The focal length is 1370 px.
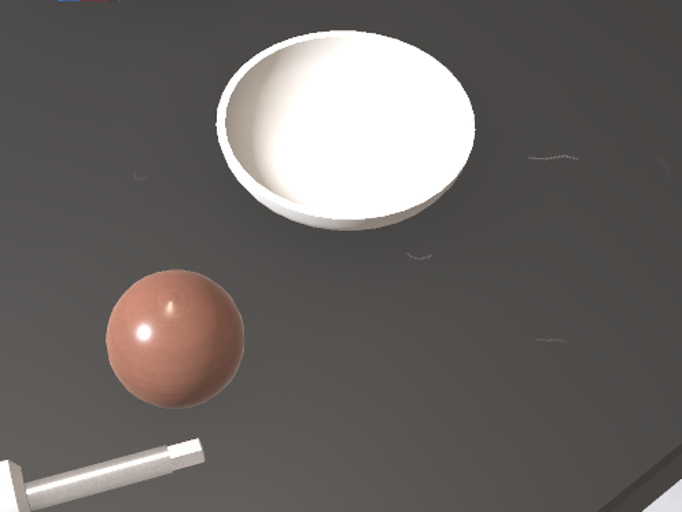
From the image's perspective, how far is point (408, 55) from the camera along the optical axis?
1.648 ft

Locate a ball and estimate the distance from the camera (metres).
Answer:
[174, 339], 0.403 metres

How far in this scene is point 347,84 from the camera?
20.16 inches

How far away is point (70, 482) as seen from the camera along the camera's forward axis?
1.306ft

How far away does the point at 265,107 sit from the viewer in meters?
0.50

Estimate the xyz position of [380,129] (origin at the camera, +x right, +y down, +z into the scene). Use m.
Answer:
(0.015, -0.047, 0.505)

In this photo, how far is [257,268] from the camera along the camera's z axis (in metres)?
0.47

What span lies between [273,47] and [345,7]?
0.06 m

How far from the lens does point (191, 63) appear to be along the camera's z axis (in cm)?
52.9

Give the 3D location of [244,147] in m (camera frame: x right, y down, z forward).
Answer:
(-0.034, -0.039, 0.488)

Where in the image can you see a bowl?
(345, 129)

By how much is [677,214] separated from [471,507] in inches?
5.54

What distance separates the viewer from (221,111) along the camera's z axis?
0.48 meters

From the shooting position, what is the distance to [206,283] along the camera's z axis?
1.370 feet
